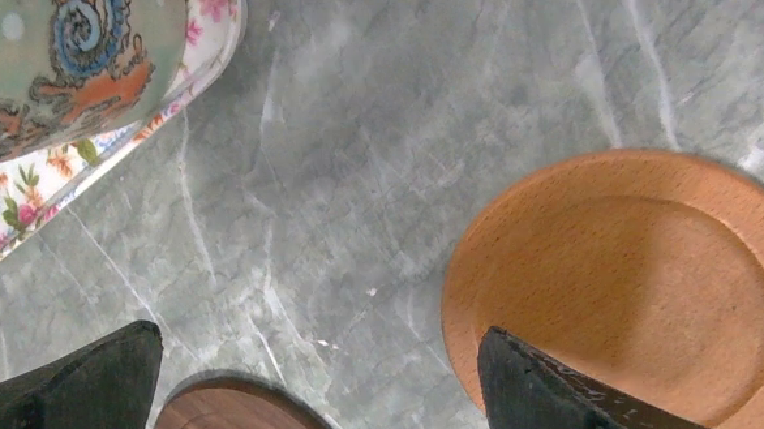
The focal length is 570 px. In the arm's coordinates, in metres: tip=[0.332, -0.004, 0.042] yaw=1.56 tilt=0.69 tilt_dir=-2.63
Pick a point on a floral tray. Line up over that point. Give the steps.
Floral tray: at (46, 177)
Where the gripper would land: (359, 294)
Error right in the image ≈ -0.122 m
Error up in the image ≈ 0.030 m
Image right, in the arm's axes = (cos(yaw), sin(yaw)) = (cos(1.56), sin(1.56)) = (0.011, 1.000)
Image up, in the arm's axes = (-sin(yaw), cos(yaw)) = (-1.000, 0.011)
Move = error right * image right + error up * image up = -0.122 * (0.011, 1.000) + 0.030 * (-1.000, 0.011) = (-0.031, -0.122) m
Target = tip + move = (0.332, -0.004) + (-0.031, -0.122) = (0.301, -0.126) m
Distance to move = sqrt((-0.031)^2 + (-0.122)^2) = 0.126 m
Lined up before the move (within 0.02 m)? 0.126 >= 0.02, so no
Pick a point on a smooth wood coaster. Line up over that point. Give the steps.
Smooth wood coaster: at (634, 260)
Where the gripper would land: (359, 294)
Error right in the image ≈ 0.075 m
Error up in the image ≈ 0.023 m
Image right, in the arm's axes = (cos(yaw), sin(yaw)) = (cos(1.56), sin(1.56)) = (0.011, 1.000)
Image up, in the arm's axes = (-sin(yaw), cos(yaw)) = (-1.000, 0.011)
Move = error right * image right + error up * image up = 0.075 * (0.011, 1.000) + 0.023 * (-1.000, 0.011) = (-0.022, 0.075) m
Target = tip + move = (0.332, -0.004) + (-0.022, 0.075) = (0.310, 0.071) m
Distance to move = sqrt((-0.022)^2 + 0.075^2) = 0.078 m
Lined up before the move (within 0.02 m)? 0.078 >= 0.02, so no
